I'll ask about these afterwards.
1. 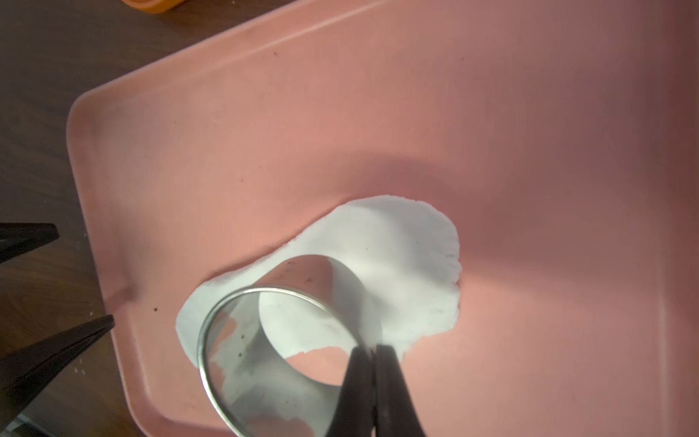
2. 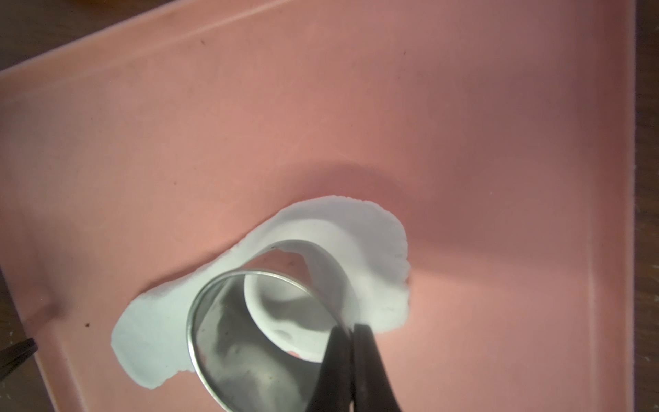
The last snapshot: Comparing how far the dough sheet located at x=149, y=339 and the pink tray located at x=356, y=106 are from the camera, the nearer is the pink tray.
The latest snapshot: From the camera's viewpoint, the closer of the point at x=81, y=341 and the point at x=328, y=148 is the point at x=328, y=148.
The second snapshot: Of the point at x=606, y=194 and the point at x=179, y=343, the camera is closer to the point at x=606, y=194.
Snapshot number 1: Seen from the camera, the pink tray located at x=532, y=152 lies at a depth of 12.8 centimeters.
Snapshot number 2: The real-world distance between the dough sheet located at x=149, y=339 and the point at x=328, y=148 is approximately 18.0 centimeters.
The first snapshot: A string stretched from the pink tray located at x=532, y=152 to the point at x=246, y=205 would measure 17.9 centimeters.
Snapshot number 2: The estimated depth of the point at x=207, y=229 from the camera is 15.1 centimeters.
